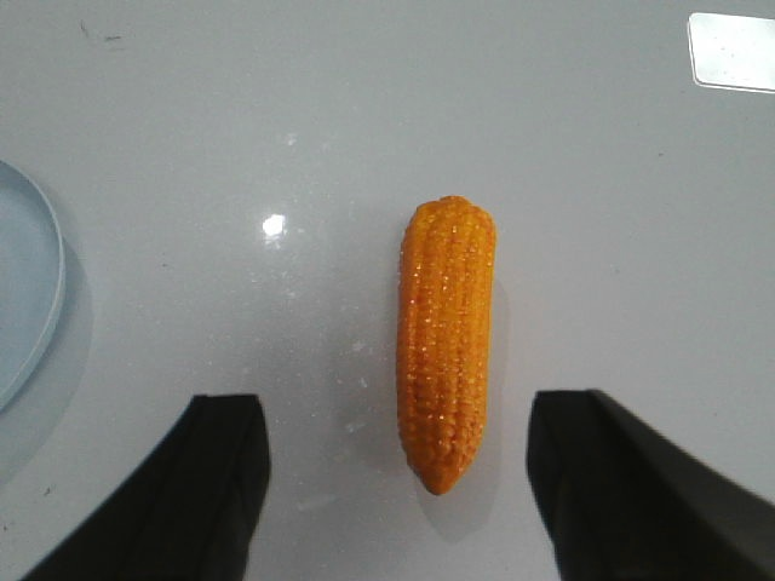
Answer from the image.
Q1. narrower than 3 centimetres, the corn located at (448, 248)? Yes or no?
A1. No.

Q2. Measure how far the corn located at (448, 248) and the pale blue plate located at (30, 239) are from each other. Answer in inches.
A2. 8.9

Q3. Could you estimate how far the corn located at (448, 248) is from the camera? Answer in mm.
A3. 275

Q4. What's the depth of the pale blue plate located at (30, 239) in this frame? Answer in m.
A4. 0.324

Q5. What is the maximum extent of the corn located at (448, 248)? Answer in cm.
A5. 13.6

